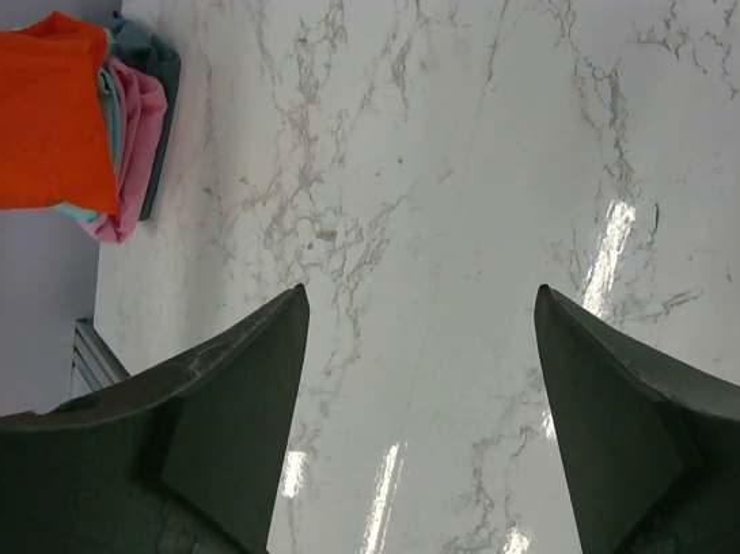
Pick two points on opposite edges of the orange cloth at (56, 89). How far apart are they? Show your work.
True size ≈ 18.0 cm
Endpoints: (56, 12), (56, 202)
Size in pixels = 202 - 12 = 190 px
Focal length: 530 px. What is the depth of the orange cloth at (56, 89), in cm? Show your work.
Depth = focal length * true size / size in pixels = 530 * 18.0 / 190 = 50.2 cm
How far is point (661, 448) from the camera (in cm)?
7.1
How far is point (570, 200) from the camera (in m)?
0.273
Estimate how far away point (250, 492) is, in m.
0.102
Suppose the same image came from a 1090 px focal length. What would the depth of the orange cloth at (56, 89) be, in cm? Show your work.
Depth = focal length * true size / size in pixels = 1090 * 18.0 / 190 = 103.3 cm
